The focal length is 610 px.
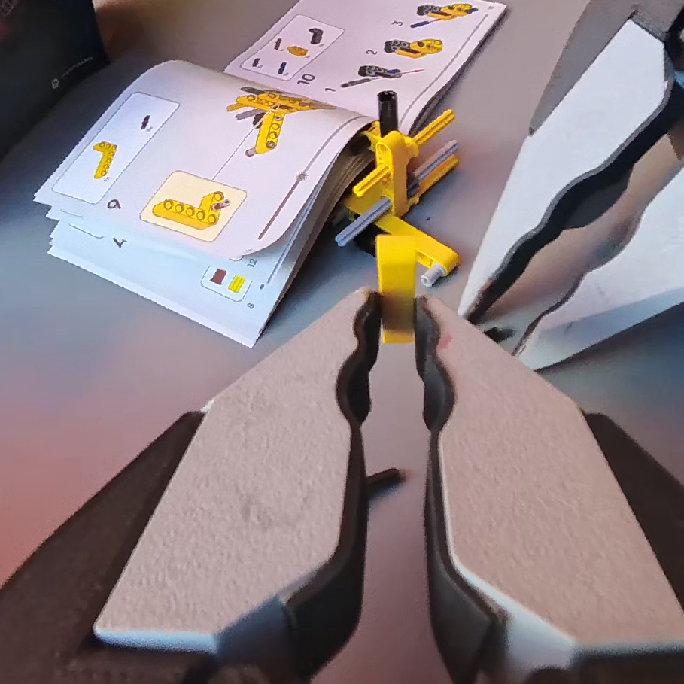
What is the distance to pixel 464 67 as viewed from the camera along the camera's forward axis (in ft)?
0.962

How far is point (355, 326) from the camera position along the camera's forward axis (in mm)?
118

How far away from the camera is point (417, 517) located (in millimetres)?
179

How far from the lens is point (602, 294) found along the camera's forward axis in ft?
0.555

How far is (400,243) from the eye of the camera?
129 millimetres

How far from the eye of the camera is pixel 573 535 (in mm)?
72

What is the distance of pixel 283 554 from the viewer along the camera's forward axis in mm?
73

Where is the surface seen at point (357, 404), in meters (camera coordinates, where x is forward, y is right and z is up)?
(0.111, 0.004, -0.011)

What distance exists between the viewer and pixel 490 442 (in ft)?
0.288

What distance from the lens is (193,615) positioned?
6.8 cm
